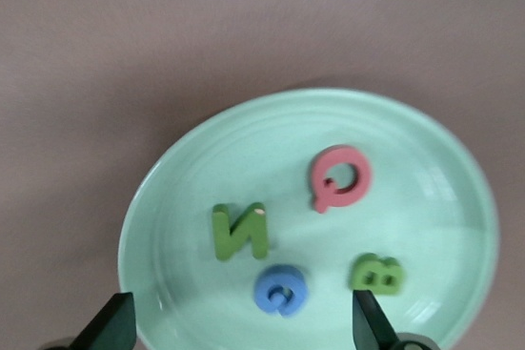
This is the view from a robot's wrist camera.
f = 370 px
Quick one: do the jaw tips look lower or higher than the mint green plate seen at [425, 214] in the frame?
Lower.
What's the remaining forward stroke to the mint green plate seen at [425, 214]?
Approximately 46 millimeters.
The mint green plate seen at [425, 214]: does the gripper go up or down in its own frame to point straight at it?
Up.
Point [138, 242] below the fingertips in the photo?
No.
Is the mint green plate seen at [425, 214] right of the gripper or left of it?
Right.
